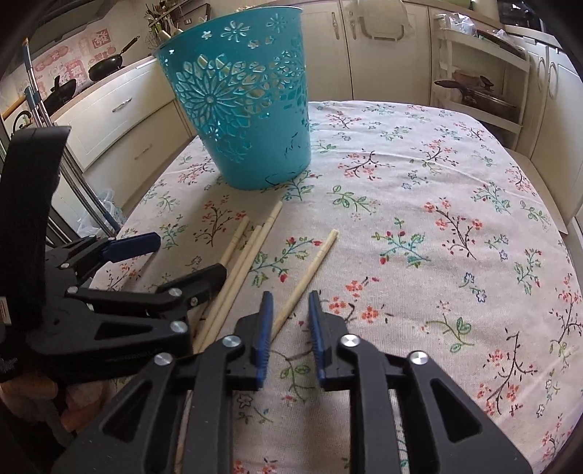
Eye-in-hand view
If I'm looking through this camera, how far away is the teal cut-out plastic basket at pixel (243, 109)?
approximately 5.4 in
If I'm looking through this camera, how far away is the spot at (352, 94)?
approximately 33.0 in
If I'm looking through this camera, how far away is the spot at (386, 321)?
approximately 4.4 in
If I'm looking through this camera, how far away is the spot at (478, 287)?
approximately 4.1 in
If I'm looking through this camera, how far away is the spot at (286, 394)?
approximately 3.8 in
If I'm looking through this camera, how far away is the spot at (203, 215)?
approximately 7.9 in
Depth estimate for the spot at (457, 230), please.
approximately 5.3 in
